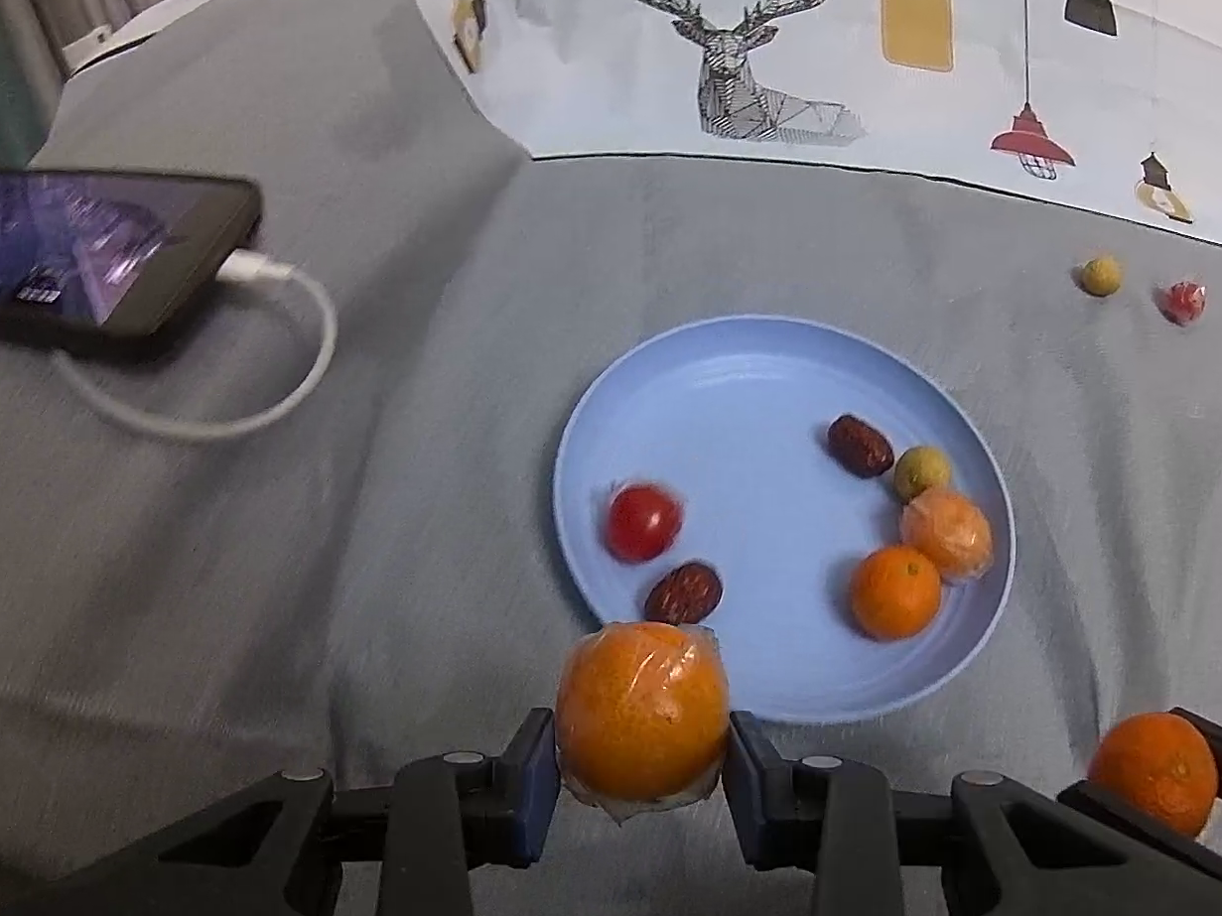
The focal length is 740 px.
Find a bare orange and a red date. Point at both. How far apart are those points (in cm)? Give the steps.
Bare orange: pixel (896, 593), depth ≈ 27.4 cm
Red date: pixel (684, 593), depth ≈ 27.9 cm
Gap in the image plane ≈ 8.3 cm
Depth gap = 27.9 - 27.4 = 0.5 cm
Total distance = sqrt(gap in the image plane^2 + depth gap^2) = sqrt(8.3^2 + 0.5^2) = 8.3 cm
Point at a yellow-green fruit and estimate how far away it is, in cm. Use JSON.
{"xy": [921, 472], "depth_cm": 30.8}
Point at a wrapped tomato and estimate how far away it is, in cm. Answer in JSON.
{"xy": [644, 521], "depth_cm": 28.9}
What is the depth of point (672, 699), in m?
0.13
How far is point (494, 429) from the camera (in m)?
0.33
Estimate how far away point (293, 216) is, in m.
0.22
